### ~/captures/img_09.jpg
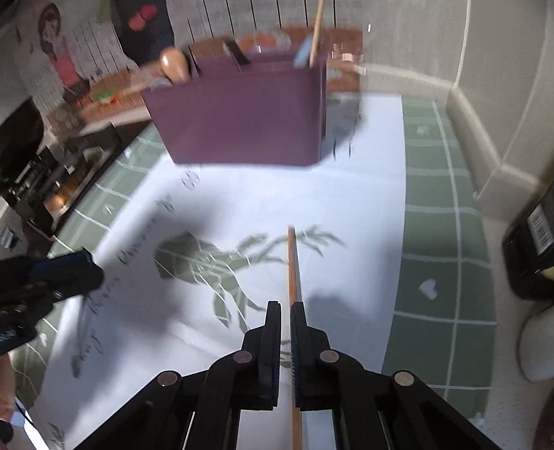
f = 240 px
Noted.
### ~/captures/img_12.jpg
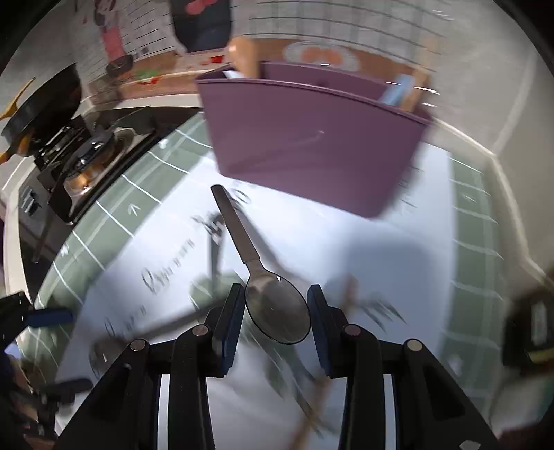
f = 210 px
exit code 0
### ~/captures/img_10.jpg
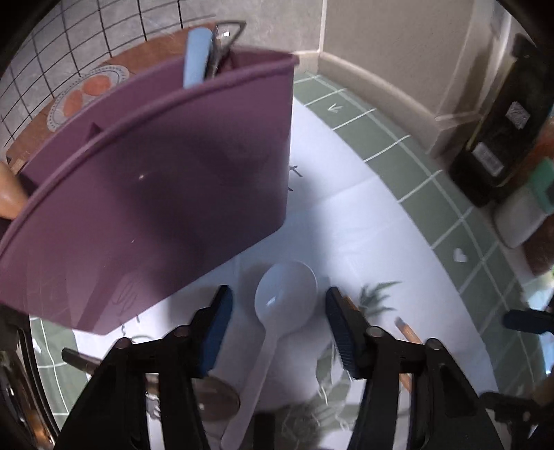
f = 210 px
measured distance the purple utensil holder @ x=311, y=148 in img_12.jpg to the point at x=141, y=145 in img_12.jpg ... 26.1 cm.
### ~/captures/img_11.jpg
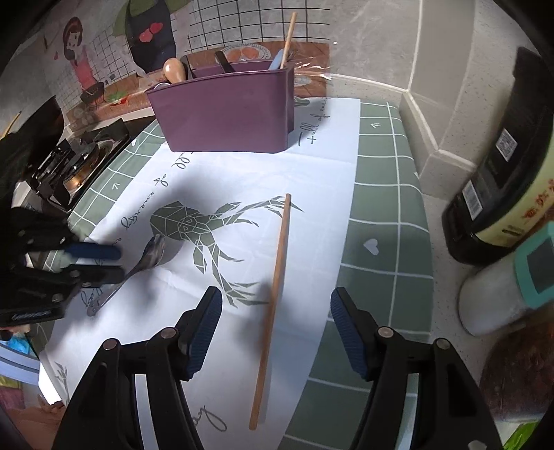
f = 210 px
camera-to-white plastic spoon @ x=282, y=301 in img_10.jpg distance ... 12.0 cm.
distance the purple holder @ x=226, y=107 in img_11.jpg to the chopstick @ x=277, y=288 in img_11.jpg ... 19.8 cm.
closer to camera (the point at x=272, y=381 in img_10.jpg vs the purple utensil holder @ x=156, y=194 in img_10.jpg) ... The purple utensil holder @ x=156, y=194 in img_10.jpg.
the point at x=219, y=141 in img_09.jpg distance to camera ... 23.5 cm.
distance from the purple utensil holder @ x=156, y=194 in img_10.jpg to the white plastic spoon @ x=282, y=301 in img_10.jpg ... 8.9 cm.
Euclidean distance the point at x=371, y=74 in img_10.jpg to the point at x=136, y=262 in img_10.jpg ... 28.1 cm.
